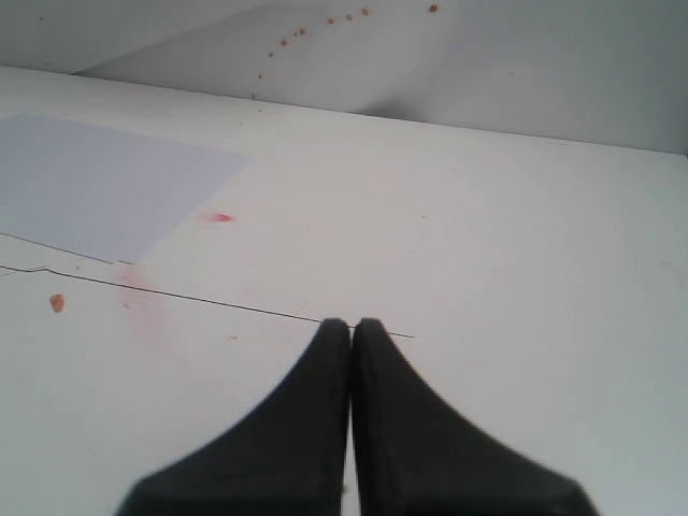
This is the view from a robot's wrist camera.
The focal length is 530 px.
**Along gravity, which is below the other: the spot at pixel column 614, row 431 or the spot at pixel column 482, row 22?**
The spot at pixel column 614, row 431.

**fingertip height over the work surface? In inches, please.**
7.0 inches.

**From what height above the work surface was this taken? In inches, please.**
10.8 inches.

